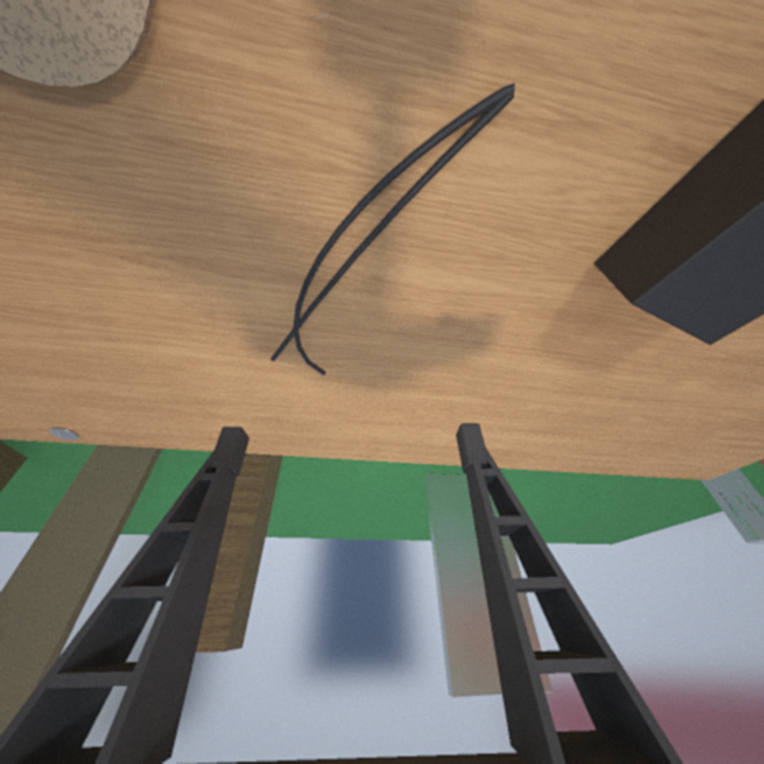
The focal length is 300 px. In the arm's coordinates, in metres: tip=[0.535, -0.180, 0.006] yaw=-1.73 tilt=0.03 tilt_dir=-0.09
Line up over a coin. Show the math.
Coin: pixel (64, 433)
Where the gripper would land: (358, 309)
Error right in the picture ≈ -0.275 m
Error up in the picture ≈ -0.132 m
Picture right, in the arm's axes = (cos(yaw), sin(yaw)) = (cos(-1.73), sin(-1.73)) = (-0.159, -0.987)
Picture up, in the arm's axes = (-sin(yaw), cos(yaw)) = (0.987, -0.159)
Move = error right × picture right + error up × picture up = -0.275 × (-0.159, -0.987) + (-0.132) × (0.987, -0.159) = (-0.087, 0.292) m
Target = tip + move = (0.535, -0.180) + (-0.087, 0.292) = (0.448, 0.112) m
Distance to move = √((-0.087)² + 0.292²) = 0.305 m
Lined up before the move (within 0.02 m)? 0.305 ≥ 0.02, so no
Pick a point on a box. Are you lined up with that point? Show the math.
Box: pixel (701, 242)
Where the gripper would land: (358, 309)
Error right in the picture ≈ 0.136 m
Error up in the picture ≈ 0.055 m
Picture right, in the arm's axes = (cos(yaw), sin(yaw)) = (cos(-1.73), sin(-1.73)) = (-0.159, -0.987)
Picture up, in the arm's axes = (-sin(yaw), cos(yaw)) = (0.987, -0.159)
Move = error right × picture right + error up × picture up = 0.136 × (-0.159, -0.987) + 0.055 × (0.987, -0.159) = (0.033, -0.143) m
Target = tip + move = (0.535, -0.180) + (0.033, -0.143) = (0.568, -0.323) m
Distance to move = √(0.033² + (-0.143)²) = 0.147 m
Lined up (within 0.02 m)? 0.147 ≥ 0.02, so no
